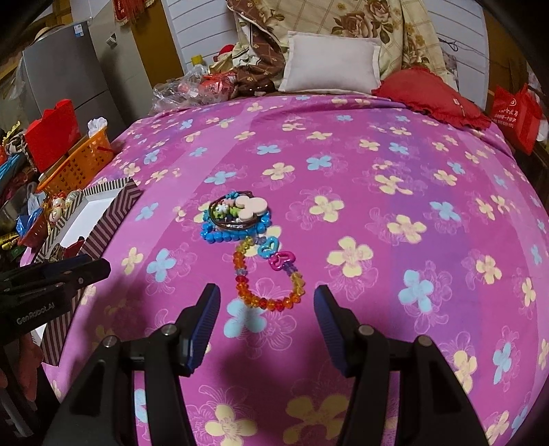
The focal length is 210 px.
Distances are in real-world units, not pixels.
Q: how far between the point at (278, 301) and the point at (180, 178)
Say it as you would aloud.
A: twenty-six centimetres
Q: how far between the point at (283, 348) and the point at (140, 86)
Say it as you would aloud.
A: one hundred eighty-two centimetres
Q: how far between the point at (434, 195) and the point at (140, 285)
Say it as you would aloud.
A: thirty-seven centimetres
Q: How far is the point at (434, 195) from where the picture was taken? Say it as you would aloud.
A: twenty centimetres
